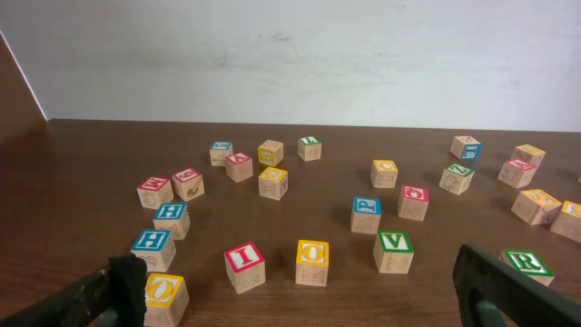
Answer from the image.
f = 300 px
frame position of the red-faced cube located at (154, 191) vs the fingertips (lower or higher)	higher
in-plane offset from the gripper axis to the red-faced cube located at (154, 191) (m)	left: 0.18, down: 0.13
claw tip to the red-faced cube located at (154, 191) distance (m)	0.34
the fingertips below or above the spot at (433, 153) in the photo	below
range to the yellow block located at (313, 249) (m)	0.29
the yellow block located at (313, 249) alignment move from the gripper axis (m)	right: 0.02, down: 0.13
